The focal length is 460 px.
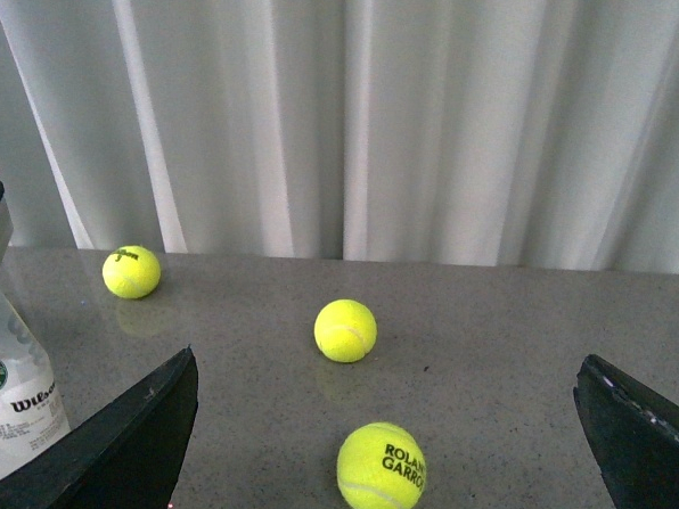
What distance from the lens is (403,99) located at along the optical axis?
22.79 inches

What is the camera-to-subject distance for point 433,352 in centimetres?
51.3

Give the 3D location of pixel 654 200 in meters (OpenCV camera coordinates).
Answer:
(0.456, -0.077, 0.649)

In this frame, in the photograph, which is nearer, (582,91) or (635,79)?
(635,79)

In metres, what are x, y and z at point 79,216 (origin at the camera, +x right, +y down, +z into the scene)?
(-0.390, -0.056, 0.679)

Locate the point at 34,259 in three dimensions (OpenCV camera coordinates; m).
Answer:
(-0.466, 0.007, 0.690)

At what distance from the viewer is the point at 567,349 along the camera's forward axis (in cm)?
52.2

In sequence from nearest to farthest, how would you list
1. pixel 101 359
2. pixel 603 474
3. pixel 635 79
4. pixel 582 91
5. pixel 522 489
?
pixel 603 474 → pixel 522 489 → pixel 101 359 → pixel 635 79 → pixel 582 91

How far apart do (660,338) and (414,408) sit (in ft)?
1.09

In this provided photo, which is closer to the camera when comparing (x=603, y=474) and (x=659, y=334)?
(x=603, y=474)

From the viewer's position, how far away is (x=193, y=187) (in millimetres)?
659

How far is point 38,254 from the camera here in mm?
700

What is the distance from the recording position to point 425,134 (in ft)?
2.02

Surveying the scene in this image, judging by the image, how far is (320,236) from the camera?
2.307ft

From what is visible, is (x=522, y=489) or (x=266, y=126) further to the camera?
(x=266, y=126)

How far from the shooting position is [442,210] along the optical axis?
2.199ft

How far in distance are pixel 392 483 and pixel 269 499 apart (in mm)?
109

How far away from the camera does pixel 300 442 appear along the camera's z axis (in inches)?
16.00

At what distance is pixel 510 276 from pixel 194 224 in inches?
18.84

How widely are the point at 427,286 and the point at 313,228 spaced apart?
0.624 feet

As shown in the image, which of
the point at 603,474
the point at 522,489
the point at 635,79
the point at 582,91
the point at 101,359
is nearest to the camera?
the point at 603,474

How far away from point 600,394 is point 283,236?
612mm

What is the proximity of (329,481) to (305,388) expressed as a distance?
0.351 ft
